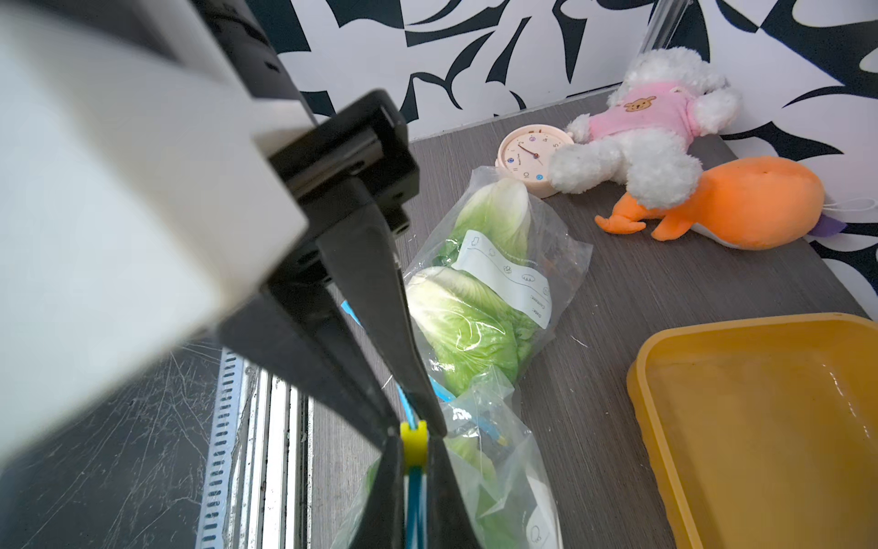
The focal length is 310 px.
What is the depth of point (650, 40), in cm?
57.7
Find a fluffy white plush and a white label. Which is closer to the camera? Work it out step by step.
Fluffy white plush: at (641, 158), depth: about 39.0 cm
White label: at (519, 284), depth: about 35.2 cm
Depths: 35.2 < 39.0
Closer to the camera: white label
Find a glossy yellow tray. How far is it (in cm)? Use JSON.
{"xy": [754, 397], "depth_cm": 34.0}
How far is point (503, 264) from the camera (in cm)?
36.8
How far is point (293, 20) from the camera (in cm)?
49.0
